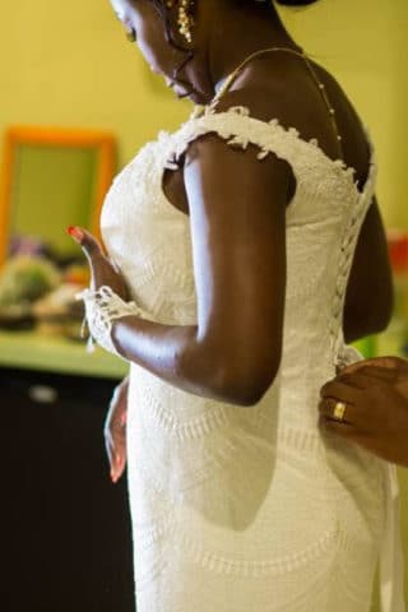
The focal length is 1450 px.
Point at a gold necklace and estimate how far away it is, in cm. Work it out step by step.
Pixel: (267, 51)
Endpoints: (226, 78), (327, 94)
Apparent span = sqrt((327 - 226)^2 + (94 - 78)^2) = 102 px
True span ≈ 12.1 cm
Depth = focal length * true span / apparent span = 1450 * 12.1 / 102 = 172.0 cm
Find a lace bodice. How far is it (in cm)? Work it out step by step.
Pixel: (309, 230)
Endpoints: (107, 199), (352, 255)
Apparent span = sqrt((352 - 107)^2 + (255 - 199)^2) = 251 px
True span ≈ 29.5 cm
Depth = focal length * true span / apparent span = 1450 * 29.5 / 251 = 170.4 cm
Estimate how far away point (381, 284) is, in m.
1.947
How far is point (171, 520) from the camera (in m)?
1.768
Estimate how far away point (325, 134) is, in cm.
167.9
